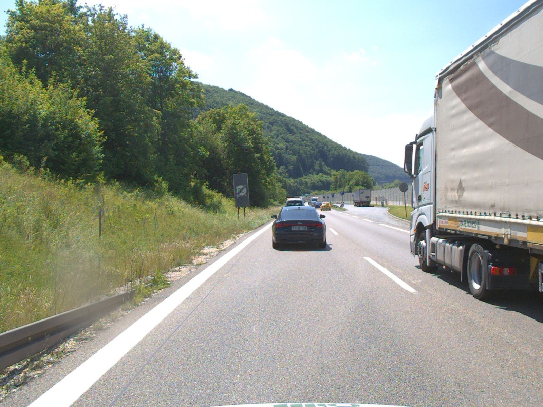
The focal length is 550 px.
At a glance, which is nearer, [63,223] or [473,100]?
[473,100]

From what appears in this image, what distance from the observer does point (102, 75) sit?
34972 mm

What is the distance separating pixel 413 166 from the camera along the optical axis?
12.9 metres

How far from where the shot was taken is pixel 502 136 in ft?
26.1

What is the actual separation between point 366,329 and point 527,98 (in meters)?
3.59

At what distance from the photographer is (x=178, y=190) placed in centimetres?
4148

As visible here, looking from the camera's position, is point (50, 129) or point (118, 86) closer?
point (50, 129)

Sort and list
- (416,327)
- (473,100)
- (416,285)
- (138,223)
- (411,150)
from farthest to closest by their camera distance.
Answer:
1. (138,223)
2. (411,150)
3. (416,285)
4. (473,100)
5. (416,327)

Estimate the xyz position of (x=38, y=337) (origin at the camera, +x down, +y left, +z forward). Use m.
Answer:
(1.31, 2.39, 5.70)

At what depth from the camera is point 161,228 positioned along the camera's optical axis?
2422 cm

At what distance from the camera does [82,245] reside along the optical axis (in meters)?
14.4

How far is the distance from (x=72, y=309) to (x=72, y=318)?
49.4 inches

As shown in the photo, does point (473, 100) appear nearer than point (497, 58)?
No

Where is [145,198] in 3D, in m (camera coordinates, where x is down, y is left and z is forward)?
(-0.25, 7.35, 32.06)

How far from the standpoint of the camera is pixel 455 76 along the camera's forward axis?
9997 millimetres

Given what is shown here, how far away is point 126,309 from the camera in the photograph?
8.00m

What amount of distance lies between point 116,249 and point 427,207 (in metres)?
9.58

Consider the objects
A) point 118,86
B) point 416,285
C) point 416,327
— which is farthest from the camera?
point 118,86

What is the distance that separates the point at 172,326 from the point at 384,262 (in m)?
8.51

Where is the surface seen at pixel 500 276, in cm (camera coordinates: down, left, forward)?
(109, -355, 841)

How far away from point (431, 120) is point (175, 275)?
6589mm

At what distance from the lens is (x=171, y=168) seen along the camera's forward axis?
1645 inches

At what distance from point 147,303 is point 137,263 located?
197 inches
